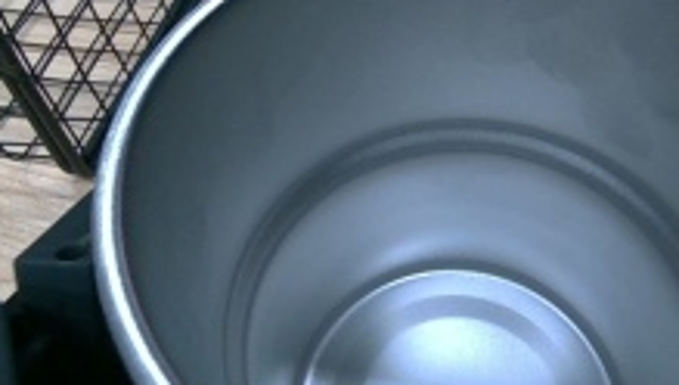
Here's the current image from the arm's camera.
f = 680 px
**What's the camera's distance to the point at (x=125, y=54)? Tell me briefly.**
From the lens, the point at (x=125, y=54) is about 20.0 centimeters away.

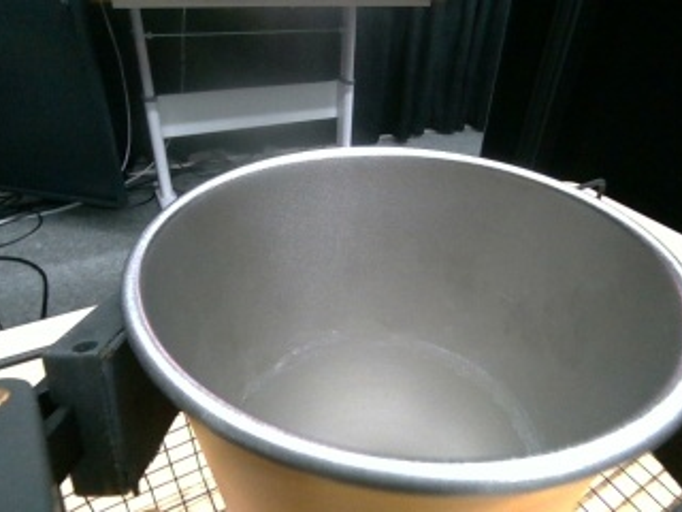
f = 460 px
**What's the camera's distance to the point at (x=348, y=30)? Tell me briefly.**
From the lens, the point at (x=348, y=30) is about 165.0 centimeters away.

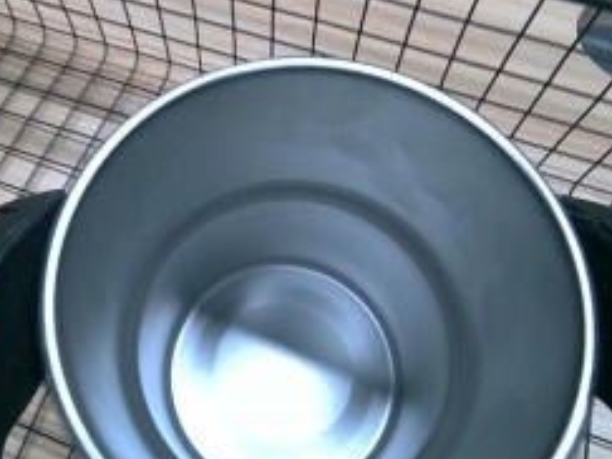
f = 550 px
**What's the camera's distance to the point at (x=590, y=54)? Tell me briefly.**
From the lens, the point at (x=590, y=54) is about 21.8 centimeters away.

